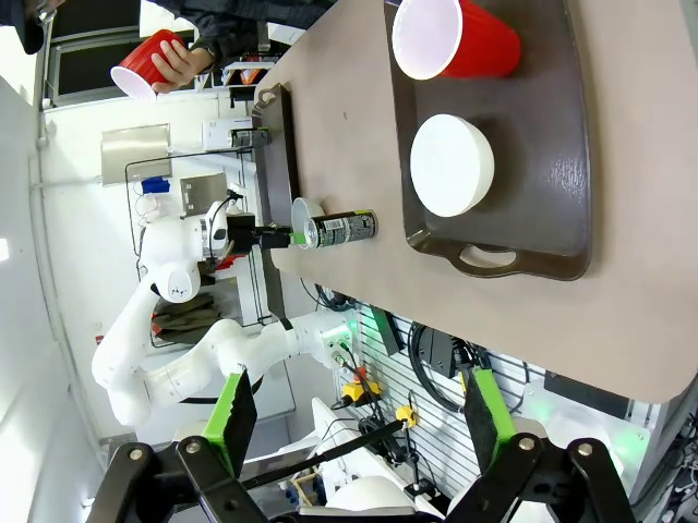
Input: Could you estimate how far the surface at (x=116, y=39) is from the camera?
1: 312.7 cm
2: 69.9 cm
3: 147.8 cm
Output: 1
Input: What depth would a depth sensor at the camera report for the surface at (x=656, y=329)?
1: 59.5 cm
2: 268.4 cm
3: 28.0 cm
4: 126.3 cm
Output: 3
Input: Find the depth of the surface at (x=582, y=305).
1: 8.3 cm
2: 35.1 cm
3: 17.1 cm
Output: 2
